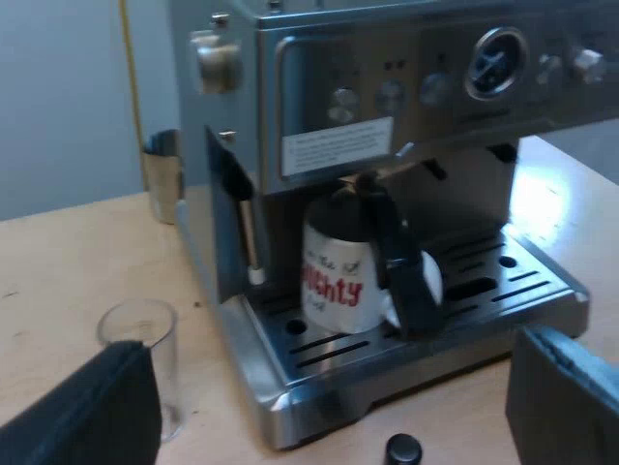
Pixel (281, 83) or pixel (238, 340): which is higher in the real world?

pixel (281, 83)

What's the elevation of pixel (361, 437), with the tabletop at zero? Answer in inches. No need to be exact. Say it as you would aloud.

zero inches

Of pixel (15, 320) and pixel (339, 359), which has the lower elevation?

pixel (15, 320)

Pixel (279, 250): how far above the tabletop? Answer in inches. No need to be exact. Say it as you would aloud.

four inches

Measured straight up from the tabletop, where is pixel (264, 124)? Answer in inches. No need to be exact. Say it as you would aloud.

ten inches

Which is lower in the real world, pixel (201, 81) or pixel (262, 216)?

pixel (262, 216)

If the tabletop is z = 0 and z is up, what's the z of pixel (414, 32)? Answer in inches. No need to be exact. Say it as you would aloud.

twelve inches

